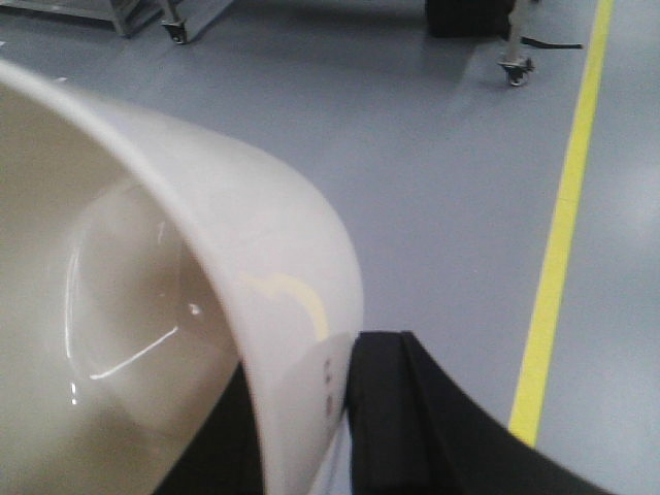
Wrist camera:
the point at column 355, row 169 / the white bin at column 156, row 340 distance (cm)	139.9
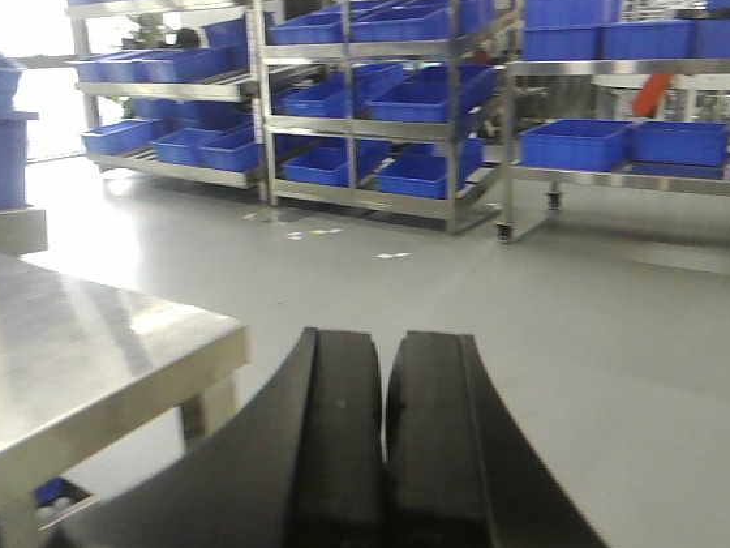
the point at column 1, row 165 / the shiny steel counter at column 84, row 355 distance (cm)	61.3
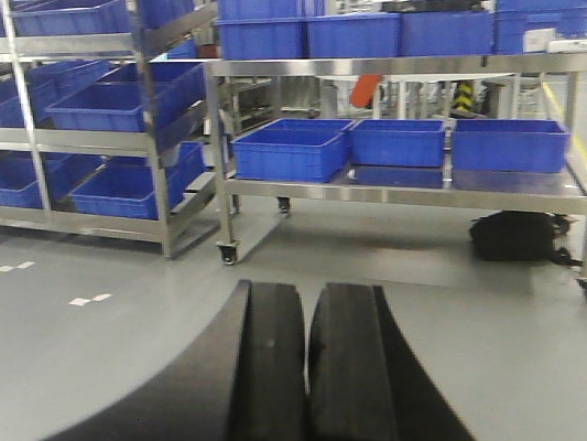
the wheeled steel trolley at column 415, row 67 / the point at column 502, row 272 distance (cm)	86.1
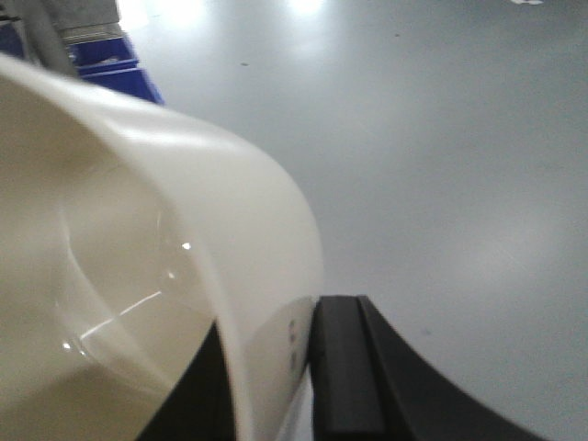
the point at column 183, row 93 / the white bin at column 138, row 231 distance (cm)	193.9
